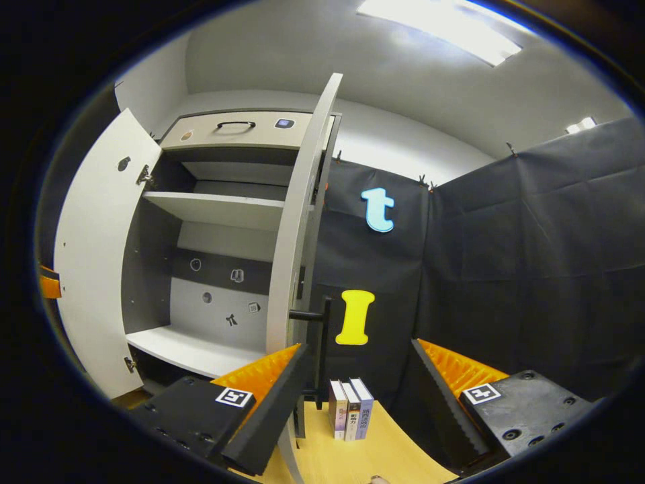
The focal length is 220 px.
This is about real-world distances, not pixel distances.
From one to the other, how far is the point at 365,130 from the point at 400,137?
32.1cm

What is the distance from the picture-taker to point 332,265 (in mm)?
959

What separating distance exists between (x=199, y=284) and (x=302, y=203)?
25.04 inches

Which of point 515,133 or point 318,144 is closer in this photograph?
point 318,144

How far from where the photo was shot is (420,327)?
895 millimetres

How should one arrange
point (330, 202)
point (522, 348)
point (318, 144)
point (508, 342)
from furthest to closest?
point (330, 202) → point (508, 342) → point (522, 348) → point (318, 144)

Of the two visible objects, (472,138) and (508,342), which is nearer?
(508,342)

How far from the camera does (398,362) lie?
87.8 cm

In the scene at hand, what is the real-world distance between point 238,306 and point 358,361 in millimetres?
638

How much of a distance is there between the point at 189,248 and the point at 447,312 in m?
1.083

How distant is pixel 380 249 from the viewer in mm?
1009

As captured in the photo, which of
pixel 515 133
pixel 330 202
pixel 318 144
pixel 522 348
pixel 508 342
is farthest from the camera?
pixel 515 133

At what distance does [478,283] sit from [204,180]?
1.188 metres

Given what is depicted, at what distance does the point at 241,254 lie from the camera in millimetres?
654

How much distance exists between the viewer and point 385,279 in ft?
3.198

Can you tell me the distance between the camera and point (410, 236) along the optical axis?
1.046m

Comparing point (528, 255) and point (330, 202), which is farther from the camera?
point (330, 202)

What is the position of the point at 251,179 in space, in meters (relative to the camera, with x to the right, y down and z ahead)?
(-0.251, -0.241, 0.691)

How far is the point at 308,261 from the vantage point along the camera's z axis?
1.320 ft

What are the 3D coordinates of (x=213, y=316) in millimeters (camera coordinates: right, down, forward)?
(-362, 267, 598)

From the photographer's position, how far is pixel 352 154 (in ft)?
4.568

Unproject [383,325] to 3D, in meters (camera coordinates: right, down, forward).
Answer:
(0.277, 0.452, 0.918)

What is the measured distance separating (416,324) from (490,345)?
420 millimetres
